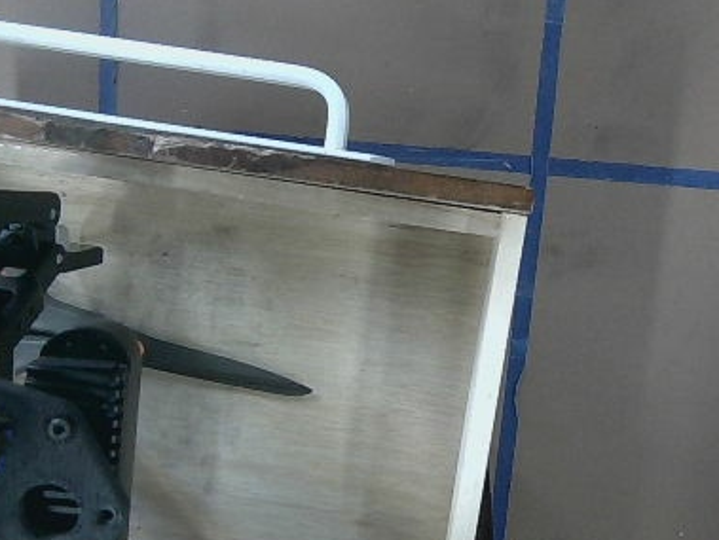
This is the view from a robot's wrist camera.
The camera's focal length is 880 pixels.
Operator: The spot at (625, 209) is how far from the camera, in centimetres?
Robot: ~48.2 cm
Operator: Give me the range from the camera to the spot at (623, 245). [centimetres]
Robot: ~48.5 cm
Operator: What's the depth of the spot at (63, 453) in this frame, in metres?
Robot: ~0.239 m
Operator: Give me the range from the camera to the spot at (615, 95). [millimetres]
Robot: ~471 mm
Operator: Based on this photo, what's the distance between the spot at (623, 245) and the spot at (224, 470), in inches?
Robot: ~9.8 in
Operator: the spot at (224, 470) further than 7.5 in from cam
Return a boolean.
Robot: True
